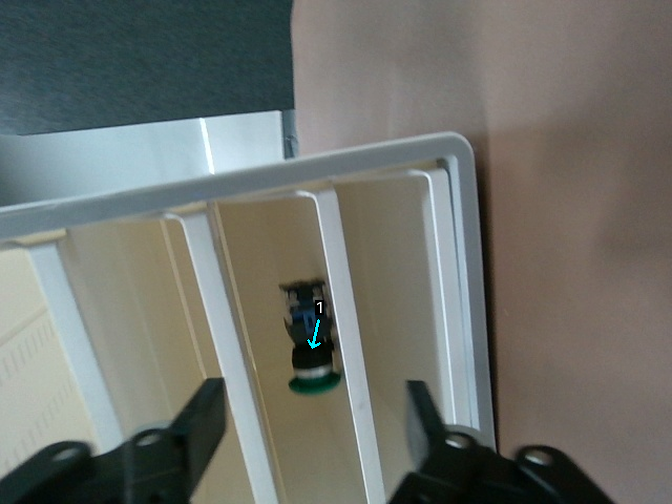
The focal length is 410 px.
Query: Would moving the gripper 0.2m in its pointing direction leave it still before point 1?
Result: No
